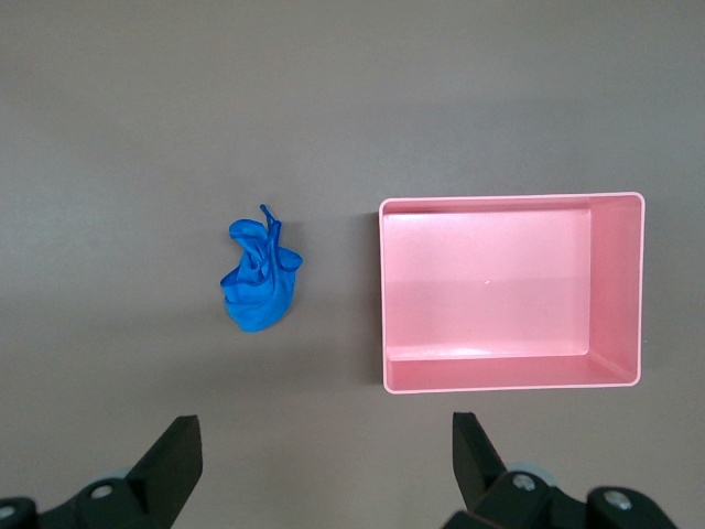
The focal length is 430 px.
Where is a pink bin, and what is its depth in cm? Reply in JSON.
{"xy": [507, 373], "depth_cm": 57.4}
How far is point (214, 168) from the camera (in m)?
0.60
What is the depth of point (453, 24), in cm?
58.5
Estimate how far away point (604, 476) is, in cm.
63.9
